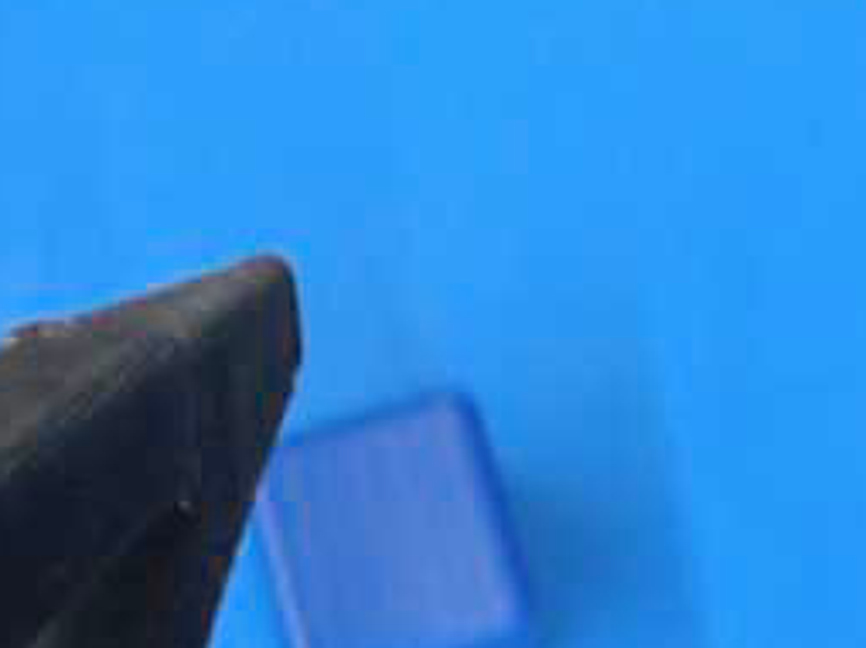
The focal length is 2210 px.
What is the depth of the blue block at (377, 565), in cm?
34.4
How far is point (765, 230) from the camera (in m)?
0.43
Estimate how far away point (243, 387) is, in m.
0.15
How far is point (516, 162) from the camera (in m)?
0.43
